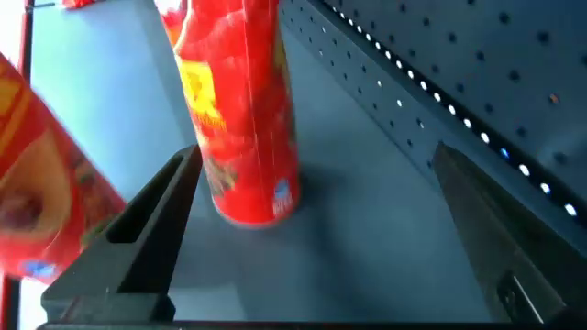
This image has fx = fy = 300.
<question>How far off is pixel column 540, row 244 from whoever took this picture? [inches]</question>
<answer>2.9</answer>
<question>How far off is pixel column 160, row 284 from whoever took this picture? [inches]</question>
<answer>3.4</answer>
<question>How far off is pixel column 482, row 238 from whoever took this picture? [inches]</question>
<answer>3.4</answer>
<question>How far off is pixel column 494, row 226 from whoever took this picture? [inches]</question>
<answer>3.2</answer>
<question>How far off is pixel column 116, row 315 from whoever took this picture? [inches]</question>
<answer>2.4</answer>
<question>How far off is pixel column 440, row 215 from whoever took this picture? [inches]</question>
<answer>8.8</answer>
